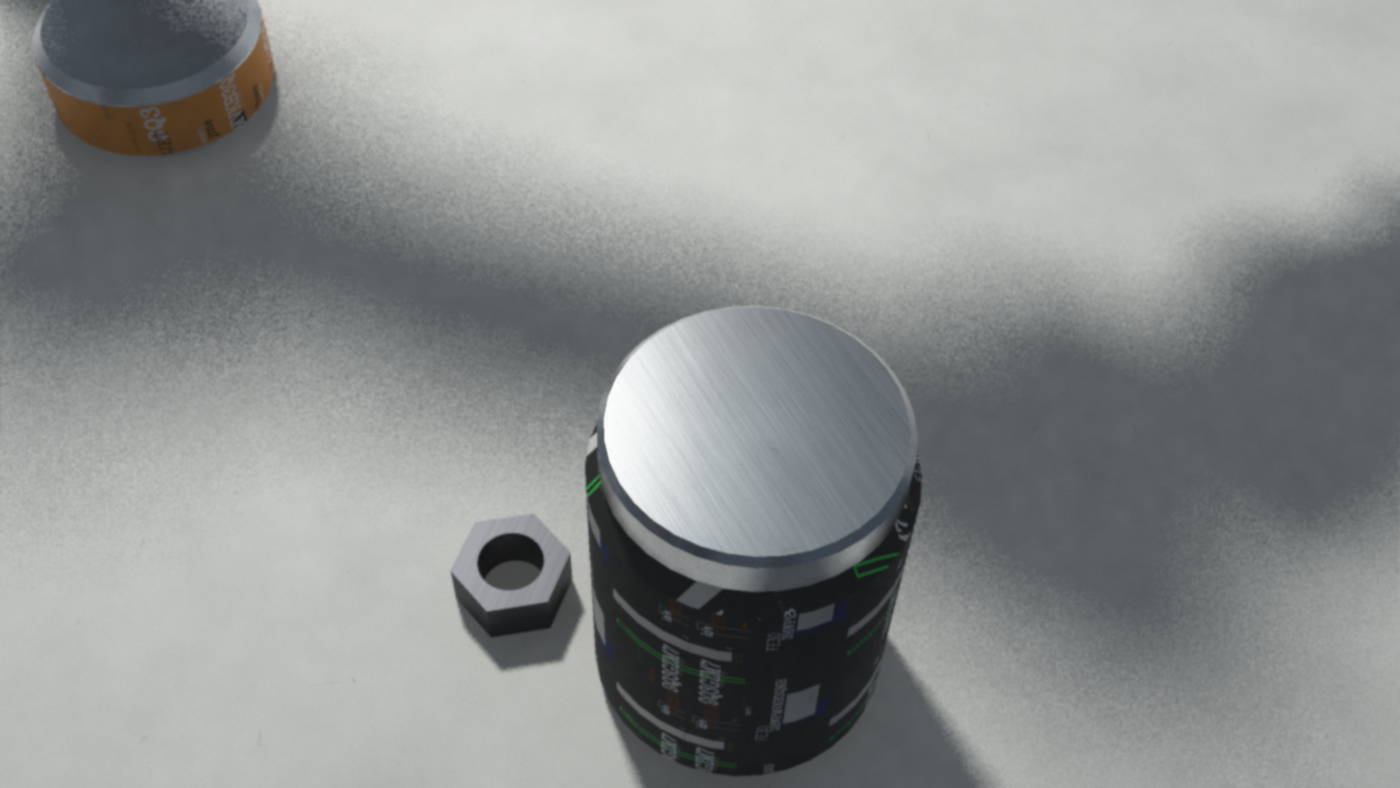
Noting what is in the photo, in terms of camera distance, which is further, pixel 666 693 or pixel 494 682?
pixel 494 682

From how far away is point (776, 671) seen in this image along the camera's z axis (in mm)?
417

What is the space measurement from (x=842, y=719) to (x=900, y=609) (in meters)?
0.057

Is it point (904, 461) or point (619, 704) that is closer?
point (904, 461)

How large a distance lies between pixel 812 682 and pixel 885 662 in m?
0.075

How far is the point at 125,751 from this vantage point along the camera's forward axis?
476mm

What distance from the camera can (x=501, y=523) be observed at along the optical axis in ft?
1.659

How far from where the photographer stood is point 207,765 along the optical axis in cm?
47.4

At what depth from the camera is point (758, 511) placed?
38.9 cm

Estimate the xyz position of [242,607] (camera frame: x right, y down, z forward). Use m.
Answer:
(-0.143, 0.067, 0.505)

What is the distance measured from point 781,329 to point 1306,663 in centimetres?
21.0

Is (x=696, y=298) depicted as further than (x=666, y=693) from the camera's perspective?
Yes

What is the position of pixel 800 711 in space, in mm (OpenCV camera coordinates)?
(27, 86, 441)

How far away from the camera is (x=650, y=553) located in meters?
0.395

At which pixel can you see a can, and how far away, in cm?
[154, 71], 59.8 cm

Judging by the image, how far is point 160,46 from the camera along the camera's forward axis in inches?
23.86

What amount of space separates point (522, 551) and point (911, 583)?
12.4cm

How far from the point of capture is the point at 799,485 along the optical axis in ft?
1.291
